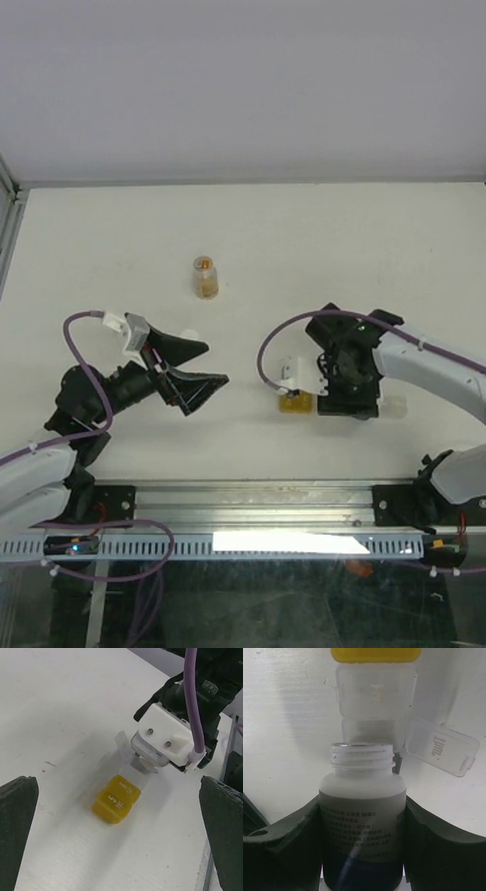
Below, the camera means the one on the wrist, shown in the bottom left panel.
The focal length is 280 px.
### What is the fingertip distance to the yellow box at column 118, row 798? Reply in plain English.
The fingertips are 19.2 cm from the yellow box at column 118, row 798.

